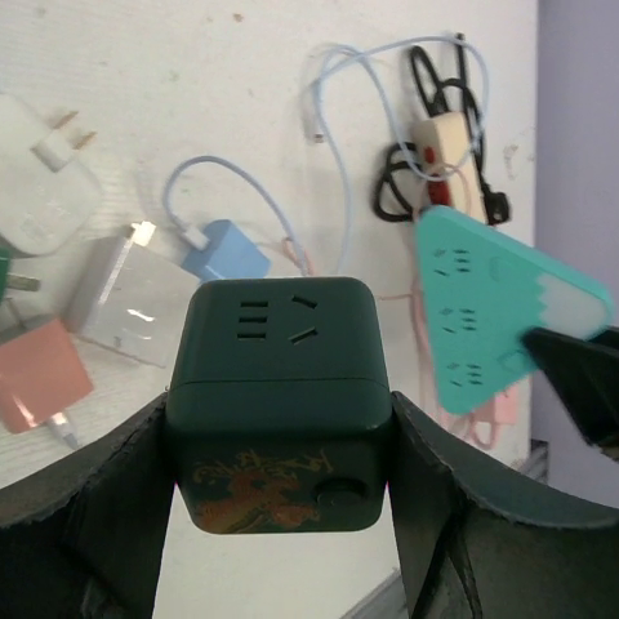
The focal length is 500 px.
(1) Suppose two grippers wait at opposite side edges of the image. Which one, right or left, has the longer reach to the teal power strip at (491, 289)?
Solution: left
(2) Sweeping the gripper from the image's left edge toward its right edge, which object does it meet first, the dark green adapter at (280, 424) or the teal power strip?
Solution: the dark green adapter
